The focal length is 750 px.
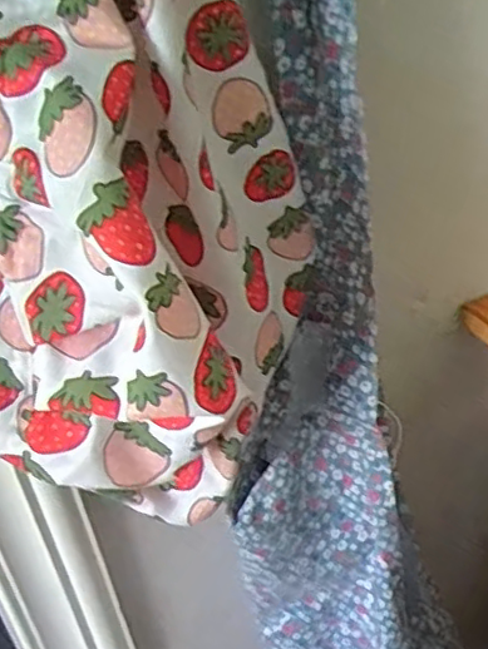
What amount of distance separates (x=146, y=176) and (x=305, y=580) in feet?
0.923

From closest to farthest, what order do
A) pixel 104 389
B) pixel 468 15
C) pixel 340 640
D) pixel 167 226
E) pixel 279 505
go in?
pixel 104 389 < pixel 167 226 < pixel 468 15 < pixel 279 505 < pixel 340 640

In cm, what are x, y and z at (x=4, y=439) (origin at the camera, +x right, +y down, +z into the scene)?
(-10.5, 5.1, 33.4)

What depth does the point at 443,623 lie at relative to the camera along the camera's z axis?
0.517 metres

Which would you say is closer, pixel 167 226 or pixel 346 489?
pixel 167 226

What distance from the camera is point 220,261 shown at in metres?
0.331

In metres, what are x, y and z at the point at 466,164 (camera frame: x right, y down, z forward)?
(0.130, -0.093, 0.430)

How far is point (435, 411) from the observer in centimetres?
49.5

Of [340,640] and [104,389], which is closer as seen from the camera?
[104,389]

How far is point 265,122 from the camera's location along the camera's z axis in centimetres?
34.0

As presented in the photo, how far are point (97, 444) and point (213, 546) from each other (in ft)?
0.652

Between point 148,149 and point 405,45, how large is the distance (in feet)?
0.504

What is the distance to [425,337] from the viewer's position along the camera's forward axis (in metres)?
0.469

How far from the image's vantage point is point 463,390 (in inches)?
19.84

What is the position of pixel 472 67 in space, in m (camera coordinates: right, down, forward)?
(0.125, -0.141, 0.404)

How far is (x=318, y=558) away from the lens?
1.518ft

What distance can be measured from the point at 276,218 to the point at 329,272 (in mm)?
51

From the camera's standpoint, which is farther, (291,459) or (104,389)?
(291,459)

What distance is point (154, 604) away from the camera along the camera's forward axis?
0.492 metres

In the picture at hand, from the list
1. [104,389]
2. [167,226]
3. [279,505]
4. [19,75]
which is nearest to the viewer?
[19,75]

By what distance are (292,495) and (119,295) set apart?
19.7 cm

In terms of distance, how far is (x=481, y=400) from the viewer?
0.517 metres

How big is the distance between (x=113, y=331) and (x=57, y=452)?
0.065 metres
